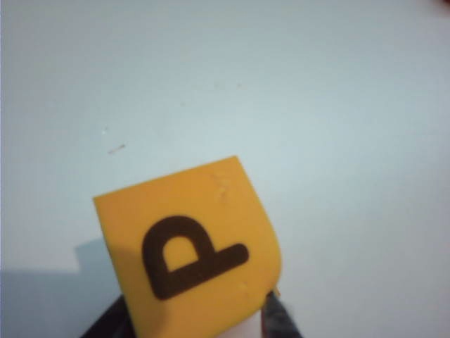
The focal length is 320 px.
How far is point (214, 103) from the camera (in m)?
0.293
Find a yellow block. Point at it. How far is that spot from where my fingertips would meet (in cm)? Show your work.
Where the fingertips would meet: pixel (199, 298), depth ≈ 9.5 cm
Yellow block: pixel (193, 246), depth ≈ 9.8 cm
Forward = object depth - fingertip depth = 9.8 - 9.5 = 0.3 cm
Right of the fingertips ≈ -0.2 cm
Down from the fingertips ≈ -1.5 cm
Distance = sqrt(forward^2 + right^2 + down^2) = sqrt(0.3^2 + (-0.2)^2 + (-1.5)^2) = 1.5 cm
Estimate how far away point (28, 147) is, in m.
0.229
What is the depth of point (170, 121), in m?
0.271
